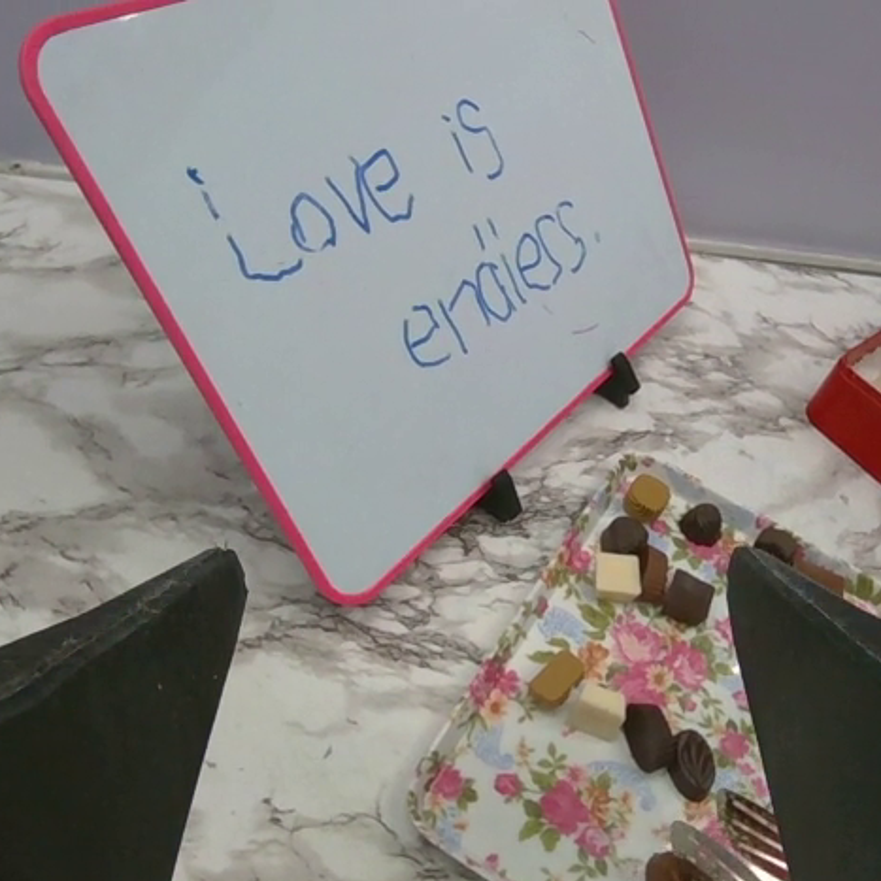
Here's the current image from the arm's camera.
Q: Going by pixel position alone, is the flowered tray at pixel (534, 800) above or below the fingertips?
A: below
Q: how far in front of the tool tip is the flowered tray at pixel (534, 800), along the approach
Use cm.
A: 5.3 cm
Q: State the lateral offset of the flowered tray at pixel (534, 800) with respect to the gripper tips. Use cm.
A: 1.4 cm to the right
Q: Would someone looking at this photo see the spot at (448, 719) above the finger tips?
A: no
